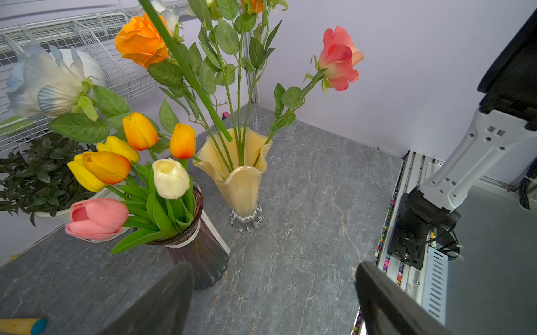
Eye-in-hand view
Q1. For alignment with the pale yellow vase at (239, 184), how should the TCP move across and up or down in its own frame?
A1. You'd move 5.7 centimetres left and 9.7 centimetres down.

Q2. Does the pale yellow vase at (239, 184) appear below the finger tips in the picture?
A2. No.

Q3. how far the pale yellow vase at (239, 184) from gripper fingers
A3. 25.6 centimetres in a straight line.

